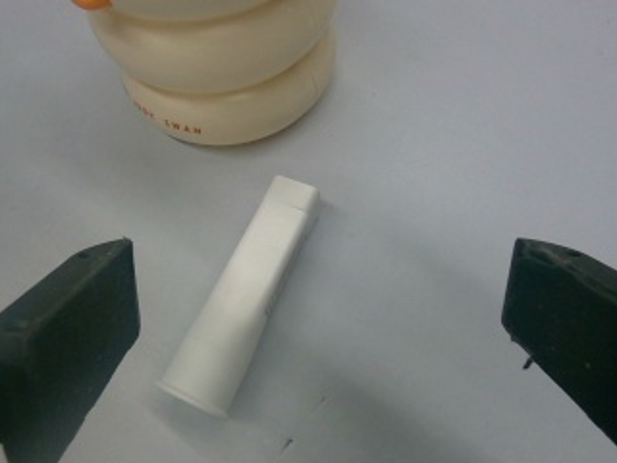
- the white tube at column 247, row 290 distance from viewpoint: 0.142 meters.
- the white tube at column 247, row 290 size along longest axis: 0.085 meters.
- required jaw opening for the white tube at column 247, row 290: 0.021 meters.
